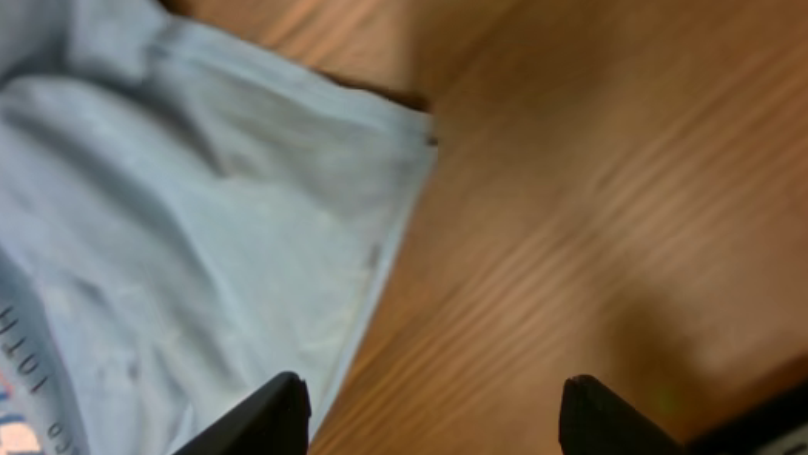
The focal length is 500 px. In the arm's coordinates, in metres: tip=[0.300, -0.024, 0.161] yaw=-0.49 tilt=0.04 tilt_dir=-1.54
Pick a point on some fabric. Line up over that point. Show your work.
Fabric: at (182, 185)
Spot straight below the gripper: (429, 135)
Error right in the picture ≈ -0.129 m
Error up in the picture ≈ -0.027 m
Picture right, in the arm's axes = (cos(yaw), sin(yaw)) = (cos(-0.49), sin(-0.49)) = (0.882, -0.471)
Picture up, in the arm's axes = (-sin(yaw), cos(yaw)) = (0.471, 0.882)
Move = error right * picture right + error up * picture up = -0.129 * (0.882, -0.471) + (-0.027) * (0.471, 0.882) = (-0.126, 0.037) m
Goal = tip + move = (0.300, -0.024) + (-0.126, 0.037) = (0.174, 0.013) m
Distance to move = sqrt((-0.126)^2 + 0.037^2) = 0.131 m
Lined up already (within 0.02 m)? 0.131 >= 0.02, so no
